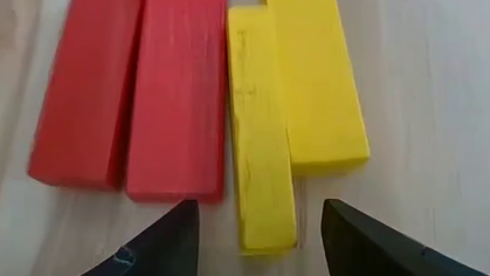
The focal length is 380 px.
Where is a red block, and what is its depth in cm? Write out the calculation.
Position in the image: (77, 158)
Endpoints: (51, 76), (132, 86)
Size in pixels = √((132 - 51)² + (86 - 76)²) = 82 px
Real size ≈ 2.6 cm
Distance from the camera = focal length × real size / size in pixels = 380 × 2.6 / 82 = 12.0 cm
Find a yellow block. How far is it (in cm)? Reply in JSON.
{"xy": [330, 149], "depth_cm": 11.7}
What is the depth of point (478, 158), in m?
0.136
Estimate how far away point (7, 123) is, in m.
0.134
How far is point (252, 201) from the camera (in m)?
0.105
